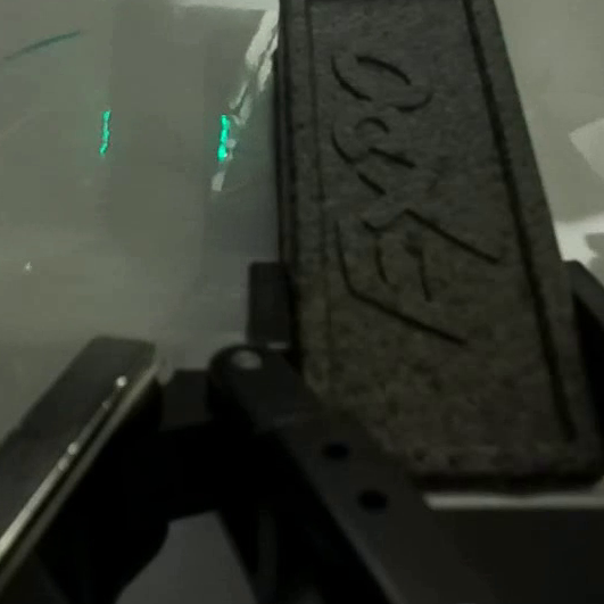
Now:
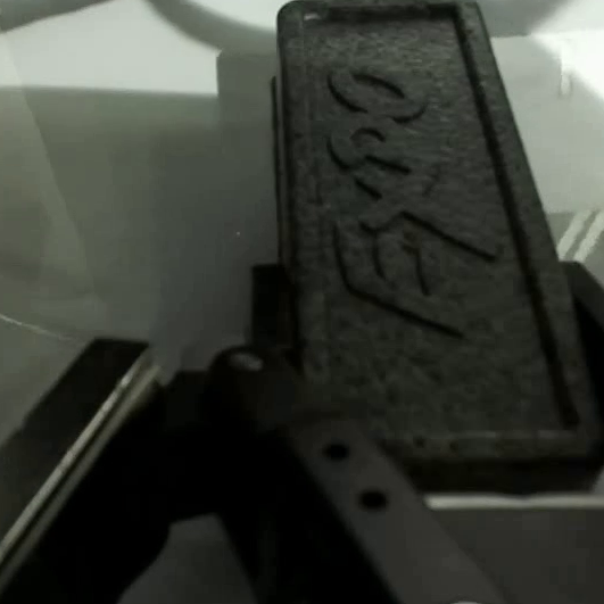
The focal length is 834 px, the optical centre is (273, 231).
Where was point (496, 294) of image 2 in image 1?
moved
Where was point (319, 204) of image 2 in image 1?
moved
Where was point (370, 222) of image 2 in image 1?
moved
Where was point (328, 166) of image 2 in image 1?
moved
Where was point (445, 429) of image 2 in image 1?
moved
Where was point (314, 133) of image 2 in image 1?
moved
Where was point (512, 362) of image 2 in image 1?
moved
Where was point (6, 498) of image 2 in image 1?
on the gripper
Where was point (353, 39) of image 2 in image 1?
moved
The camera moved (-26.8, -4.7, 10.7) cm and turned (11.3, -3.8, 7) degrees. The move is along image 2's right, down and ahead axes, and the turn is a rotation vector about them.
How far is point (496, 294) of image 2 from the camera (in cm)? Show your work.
In image 1: it moved, so can't triangulate
Depth: about 14.5 cm
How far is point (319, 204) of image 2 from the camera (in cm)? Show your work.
In image 1: it moved, so can't triangulate
Depth: about 15.7 cm
